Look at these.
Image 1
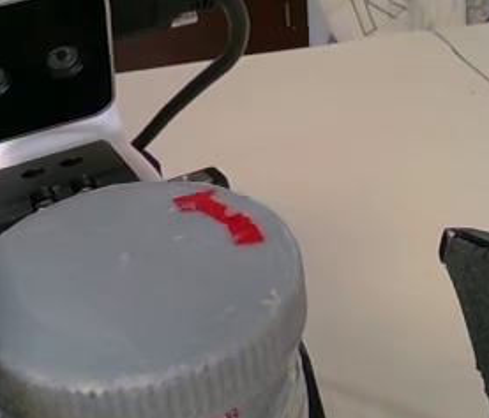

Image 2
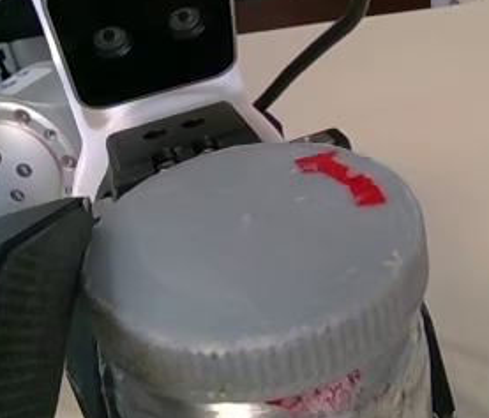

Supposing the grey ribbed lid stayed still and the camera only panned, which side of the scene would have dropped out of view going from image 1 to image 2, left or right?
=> right
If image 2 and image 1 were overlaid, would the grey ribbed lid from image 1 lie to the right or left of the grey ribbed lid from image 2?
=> left
